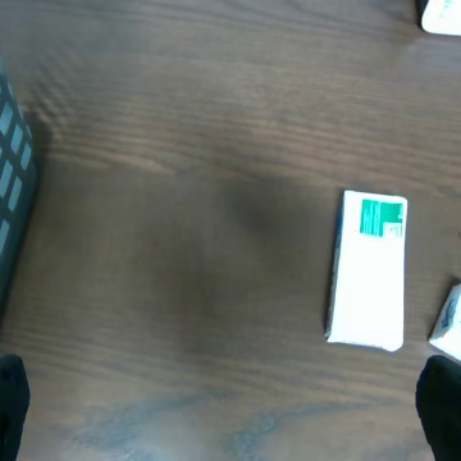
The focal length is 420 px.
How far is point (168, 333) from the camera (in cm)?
32.1
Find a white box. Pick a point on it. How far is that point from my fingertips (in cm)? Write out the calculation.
Where the fingertips would meet: at (217, 378), depth ≈ 9.5 cm
White box: at (365, 319), depth ≈ 30.2 cm
Ahead = object depth − fingertip depth = 30.2 − 9.5 = 20.7 cm
Right of the fingertips ≈ 10.5 cm
Down from the fingertips ≈ 3.0 cm
Straight-line distance = √(ahead² + right² + down²) = √(20.7² + 10.5² + 3.0²) = 23.4 cm
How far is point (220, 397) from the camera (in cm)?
30.4
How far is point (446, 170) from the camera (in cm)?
38.1
